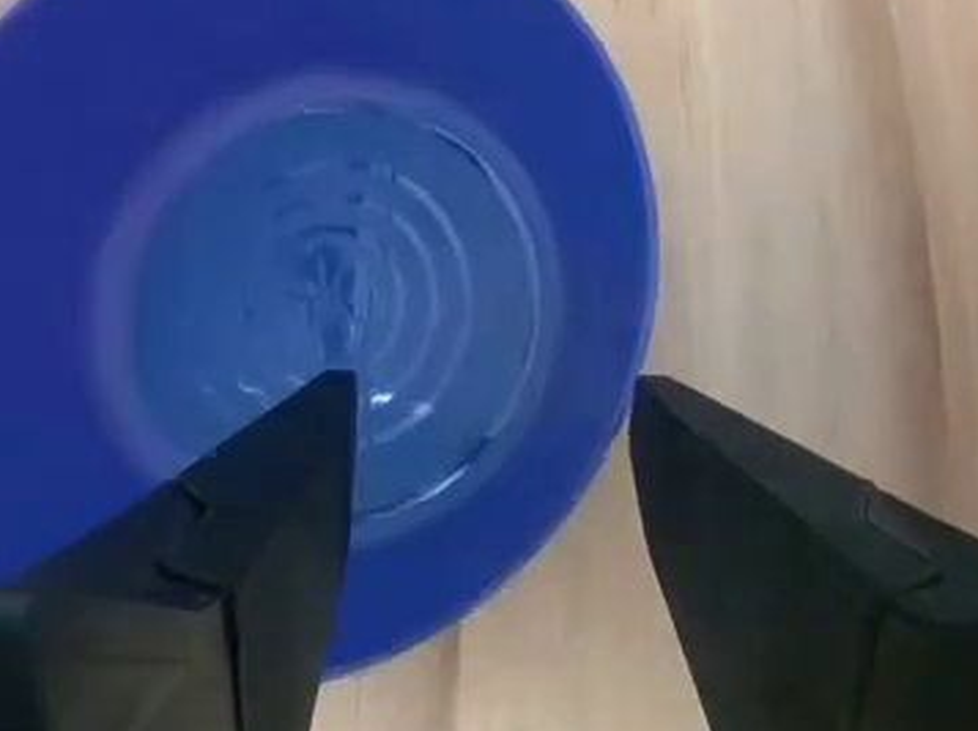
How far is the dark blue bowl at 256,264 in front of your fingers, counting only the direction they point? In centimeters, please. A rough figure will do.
6 cm
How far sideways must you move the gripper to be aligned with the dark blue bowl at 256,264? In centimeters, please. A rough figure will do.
4 cm to the left
